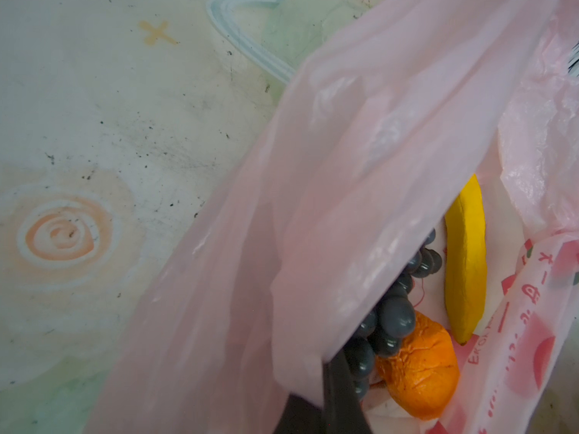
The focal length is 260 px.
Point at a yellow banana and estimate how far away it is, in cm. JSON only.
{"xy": [466, 270], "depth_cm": 20.4}
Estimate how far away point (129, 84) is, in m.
0.162
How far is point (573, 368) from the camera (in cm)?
27.3
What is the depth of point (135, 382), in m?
0.124
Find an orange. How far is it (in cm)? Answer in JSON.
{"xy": [420, 374], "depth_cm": 14.2}
